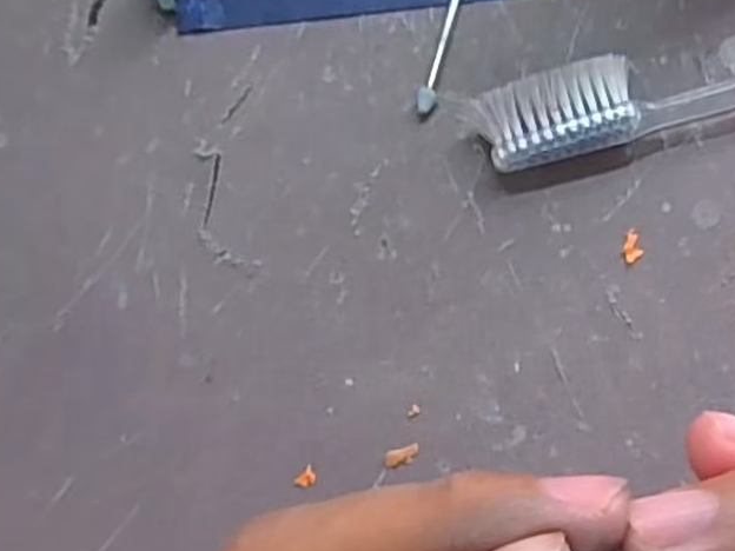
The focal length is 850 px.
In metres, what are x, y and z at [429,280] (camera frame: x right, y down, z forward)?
(0.015, 0.001, 0.205)

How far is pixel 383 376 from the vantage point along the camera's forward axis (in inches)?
7.90

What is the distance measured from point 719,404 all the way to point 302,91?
0.419 ft

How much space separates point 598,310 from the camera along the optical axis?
0.195m

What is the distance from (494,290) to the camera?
0.201m

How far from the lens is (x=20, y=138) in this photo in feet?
0.784

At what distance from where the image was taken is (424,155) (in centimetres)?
21.5

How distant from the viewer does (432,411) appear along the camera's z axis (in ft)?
0.642

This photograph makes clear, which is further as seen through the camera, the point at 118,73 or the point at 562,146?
the point at 118,73

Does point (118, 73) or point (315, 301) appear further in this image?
point (118, 73)

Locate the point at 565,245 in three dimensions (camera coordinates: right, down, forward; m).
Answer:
(0.047, -0.007, 0.201)

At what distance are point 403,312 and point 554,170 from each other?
5.0cm

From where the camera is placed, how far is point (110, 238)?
22.5 cm

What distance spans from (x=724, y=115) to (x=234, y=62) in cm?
12.3

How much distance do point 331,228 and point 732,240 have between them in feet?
0.315

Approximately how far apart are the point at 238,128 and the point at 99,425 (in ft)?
0.257

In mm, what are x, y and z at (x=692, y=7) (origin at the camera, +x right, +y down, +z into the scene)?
(82, -68, 213)

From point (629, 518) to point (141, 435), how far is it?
134mm

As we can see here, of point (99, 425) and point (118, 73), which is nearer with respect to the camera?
point (99, 425)

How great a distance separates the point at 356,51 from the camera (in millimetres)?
227

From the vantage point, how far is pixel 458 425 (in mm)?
193
